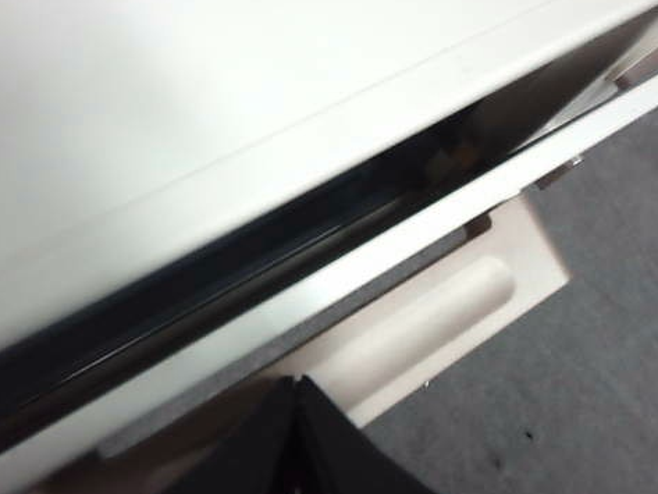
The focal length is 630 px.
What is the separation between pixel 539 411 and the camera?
1.136 feet

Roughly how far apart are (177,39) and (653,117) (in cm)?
39.0

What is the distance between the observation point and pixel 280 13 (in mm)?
134

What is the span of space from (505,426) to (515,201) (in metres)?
0.209

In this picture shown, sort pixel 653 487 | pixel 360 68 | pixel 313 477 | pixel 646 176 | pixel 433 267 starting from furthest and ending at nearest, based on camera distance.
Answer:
1. pixel 646 176
2. pixel 653 487
3. pixel 433 267
4. pixel 360 68
5. pixel 313 477

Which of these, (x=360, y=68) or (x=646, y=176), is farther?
(x=646, y=176)

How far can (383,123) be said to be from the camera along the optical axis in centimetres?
13.1

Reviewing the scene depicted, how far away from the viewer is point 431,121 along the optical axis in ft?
0.442

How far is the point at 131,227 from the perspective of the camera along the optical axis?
11.3 centimetres

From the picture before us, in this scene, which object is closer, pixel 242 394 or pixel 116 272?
pixel 116 272

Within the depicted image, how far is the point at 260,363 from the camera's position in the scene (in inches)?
5.51

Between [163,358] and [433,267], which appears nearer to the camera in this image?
[163,358]

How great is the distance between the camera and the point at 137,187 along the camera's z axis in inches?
4.56

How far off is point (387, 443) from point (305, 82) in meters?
0.236

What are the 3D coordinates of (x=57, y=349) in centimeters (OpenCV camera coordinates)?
(-5.9, 2.2, 13.3)

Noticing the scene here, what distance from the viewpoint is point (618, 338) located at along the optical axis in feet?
1.221

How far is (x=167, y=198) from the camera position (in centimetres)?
11.7

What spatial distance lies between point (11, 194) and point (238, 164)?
41 millimetres

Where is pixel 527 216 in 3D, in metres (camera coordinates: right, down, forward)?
(0.051, -0.008, 0.167)

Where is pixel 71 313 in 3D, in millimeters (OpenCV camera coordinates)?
(-45, 12, 109)

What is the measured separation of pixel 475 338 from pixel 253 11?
92mm

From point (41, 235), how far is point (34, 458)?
1.54 inches

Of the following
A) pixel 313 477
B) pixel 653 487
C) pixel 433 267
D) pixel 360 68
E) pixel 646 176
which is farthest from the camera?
pixel 646 176
